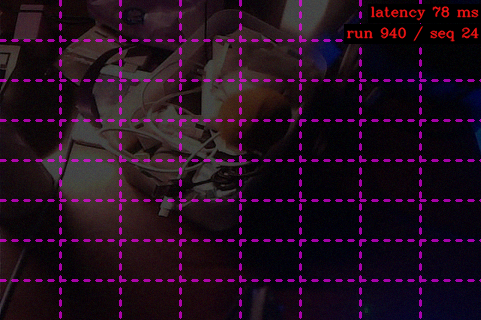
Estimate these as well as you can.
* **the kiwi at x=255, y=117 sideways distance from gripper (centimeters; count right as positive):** -3
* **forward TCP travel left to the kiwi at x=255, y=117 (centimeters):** 26
